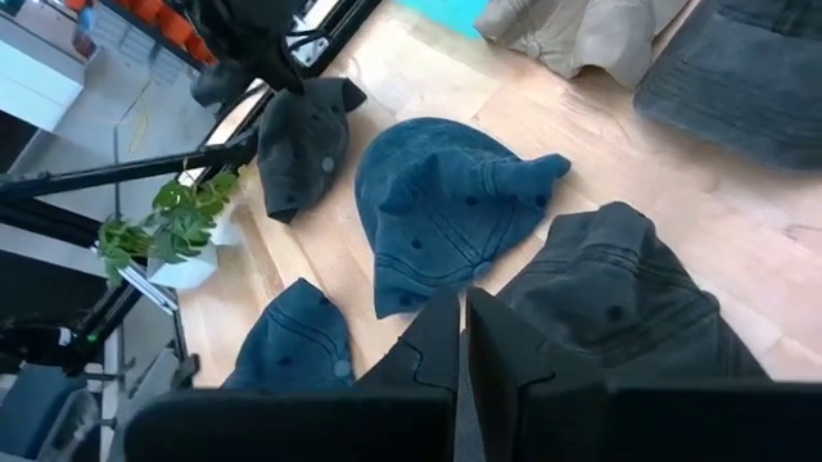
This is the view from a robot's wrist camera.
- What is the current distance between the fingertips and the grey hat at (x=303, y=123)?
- approximately 0.445 m
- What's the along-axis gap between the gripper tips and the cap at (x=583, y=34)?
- approximately 0.265 m
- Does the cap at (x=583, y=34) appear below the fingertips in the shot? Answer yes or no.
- no
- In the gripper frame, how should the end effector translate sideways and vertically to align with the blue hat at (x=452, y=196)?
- right: 0.024 m / down: 0.041 m
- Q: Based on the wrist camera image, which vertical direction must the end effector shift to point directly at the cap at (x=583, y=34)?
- up
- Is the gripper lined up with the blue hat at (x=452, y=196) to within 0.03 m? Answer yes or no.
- no
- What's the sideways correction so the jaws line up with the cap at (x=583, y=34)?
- right: 0.124 m
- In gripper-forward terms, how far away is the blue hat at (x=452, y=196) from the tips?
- approximately 0.252 m
